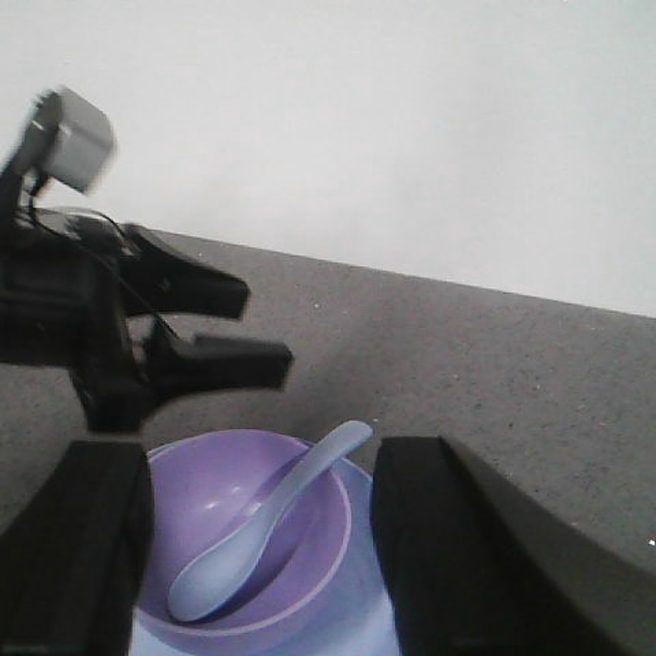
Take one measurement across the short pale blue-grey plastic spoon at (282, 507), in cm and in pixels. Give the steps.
Physical size ≈ 14.9 cm
Edges: (174, 615), (366, 424)
Size in the image = √((366 − 174)² + (615 − 424)²) = 271 px
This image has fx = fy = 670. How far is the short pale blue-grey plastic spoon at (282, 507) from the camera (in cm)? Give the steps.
Depth = focal length × physical size ÷ size in the image = 670 × 14.9 ÷ 271 = 36.8 cm
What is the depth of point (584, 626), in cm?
6.7
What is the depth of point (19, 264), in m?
0.271
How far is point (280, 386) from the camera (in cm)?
31.9
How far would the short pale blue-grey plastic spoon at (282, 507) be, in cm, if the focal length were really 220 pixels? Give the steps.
Depth = focal length × physical size ÷ size in the image = 220 × 14.9 ÷ 271 = 12.1 cm
